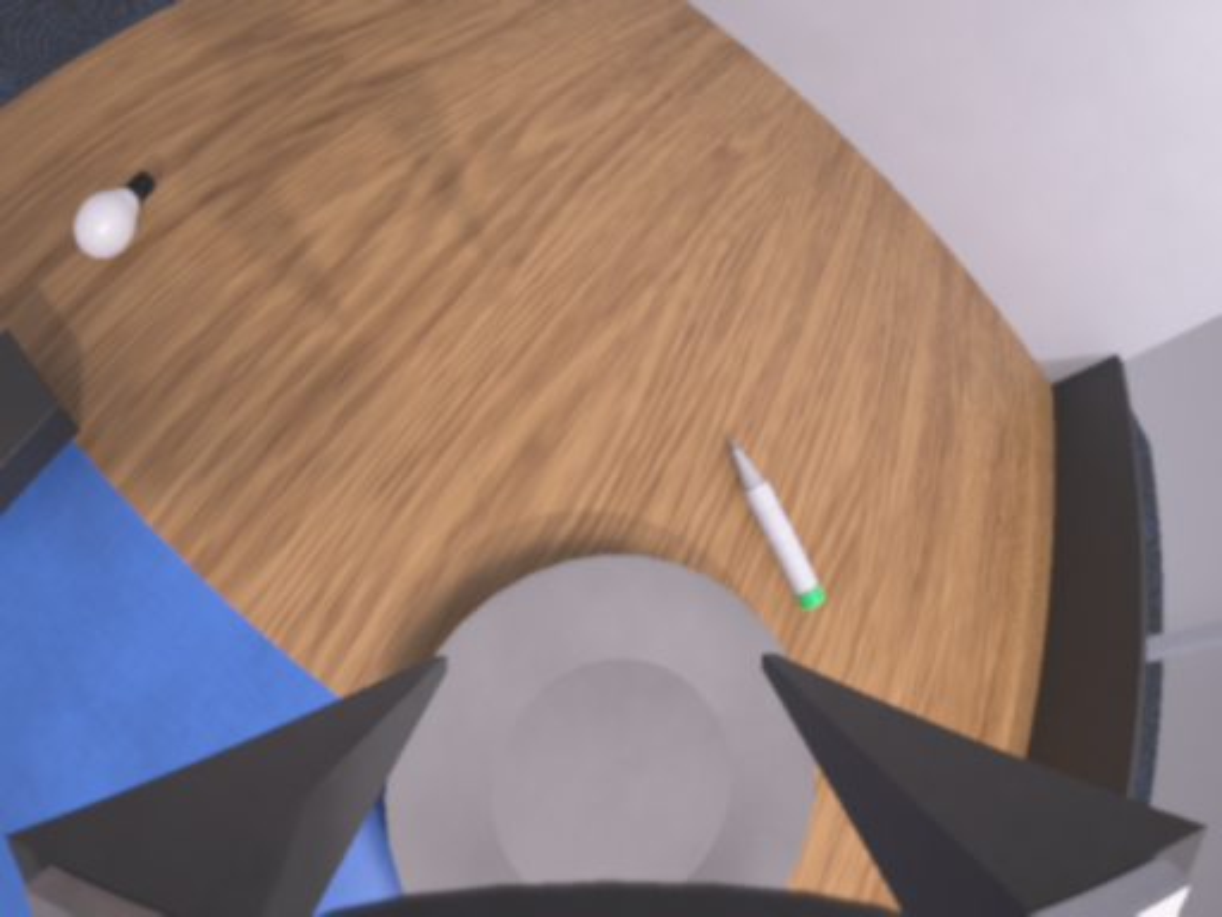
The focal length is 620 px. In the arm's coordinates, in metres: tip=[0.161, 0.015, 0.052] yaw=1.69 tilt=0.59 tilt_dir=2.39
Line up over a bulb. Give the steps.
Bulb: at (110, 218)
Going straight down, the gripper lands at: (475, 667)
Gap right in the picture ≈ -0.193 m
Gap up in the picture ≈ 0.167 m
Picture right, in the arm's axes = (cos(yaw), sin(yaw)) = (cos(1.69), sin(1.69)) = (-0.119, 0.993)
Picture up, in the arm's axes = (-sin(yaw), cos(yaw)) = (-0.993, -0.119)
Move = gap right · picture right + gap up · picture up = -0.193 · (-0.119, 0.993) + 0.167 · (-0.993, -0.119) = (-0.143, -0.212) m
Target = tip + move = (0.161, 0.015) + (-0.143, -0.212) = (0.018, -0.197) m
Distance to move = √((-0.143)² + (-0.212)²) = 0.256 m
Lined up already (within 0.02 m)? 0.256 ≥ 0.02, so no
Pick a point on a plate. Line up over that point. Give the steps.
Plate: at (602, 739)
Going straight down, the gripper lands at: (475, 667)
Gap right in the picture ≈ 0.063 m
Gap up in the picture ≈ -0.032 m
Picture right, in the arm's axes = (cos(yaw), sin(yaw)) = (cos(1.69), sin(1.69)) = (-0.119, 0.993)
Picture up, in the arm's axes = (-sin(yaw), cos(yaw)) = (-0.993, -0.119)
Move = gap right · picture right + gap up · picture up = 0.063 · (-0.119, 0.993) + (-0.032) · (-0.993, -0.119) = (0.024, 0.066) m
Target = tip + move = (0.161, 0.015) + (0.024, 0.066) = (0.185, 0.081) m
Distance to move = √(0.024² + 0.066²) = 0.070 m
Lined up already (within 0.02 m)? 0.070 ≥ 0.02, so no
